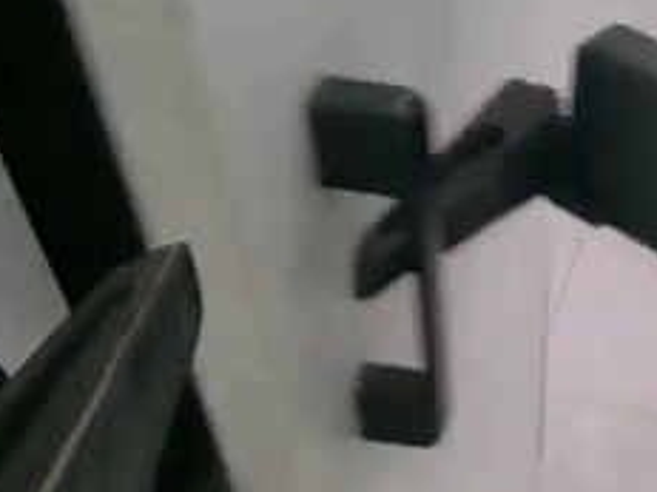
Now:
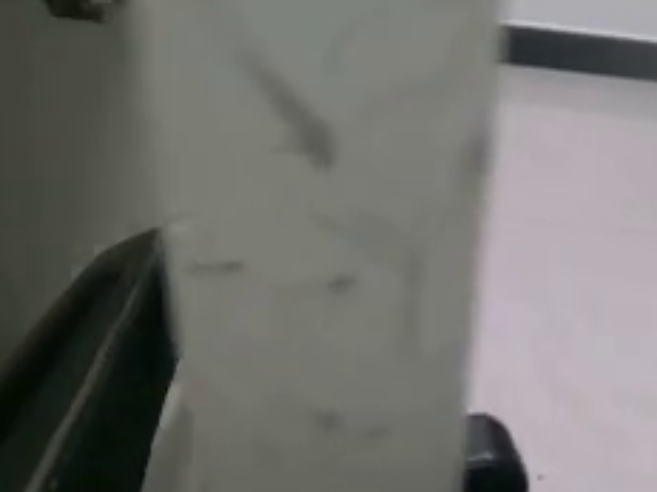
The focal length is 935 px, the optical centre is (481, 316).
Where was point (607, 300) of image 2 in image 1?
out of view
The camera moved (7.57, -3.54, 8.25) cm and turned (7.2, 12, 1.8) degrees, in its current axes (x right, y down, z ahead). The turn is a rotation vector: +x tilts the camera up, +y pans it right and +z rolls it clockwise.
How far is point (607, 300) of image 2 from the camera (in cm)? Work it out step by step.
Same point in image 1: out of view, so can't triangulate
Depth ≈ 122.2 cm
